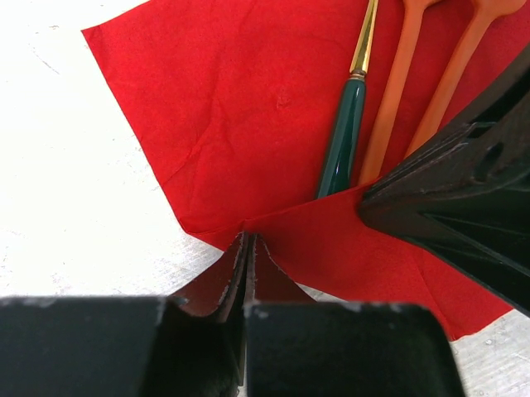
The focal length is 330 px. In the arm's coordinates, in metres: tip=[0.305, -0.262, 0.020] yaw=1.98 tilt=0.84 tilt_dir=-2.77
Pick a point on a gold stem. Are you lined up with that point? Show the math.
Gold stem: at (363, 50)
Spot straight below the gripper: (252, 238)
Gap right in the picture ≈ 0.048 m
Gap up in the picture ≈ 0.085 m
Picture right, in the arm's axes = (cos(yaw), sin(yaw)) = (cos(1.98), sin(1.98)) = (-0.398, 0.917)
Picture up, in the arm's axes = (-sin(yaw), cos(yaw)) = (-0.917, -0.398)
Move = gap right × picture right + gap up × picture up = 0.048 × (-0.398, 0.917) + 0.085 × (-0.917, -0.398) = (-0.097, 0.010) m
New position = tip + move = (0.305, -0.262) + (-0.097, 0.010) = (0.208, -0.252) m
Length of the move = √((-0.097)² + 0.010²) = 0.098 m
Lined up (within 0.02 m)? 0.098 ≥ 0.02, so no
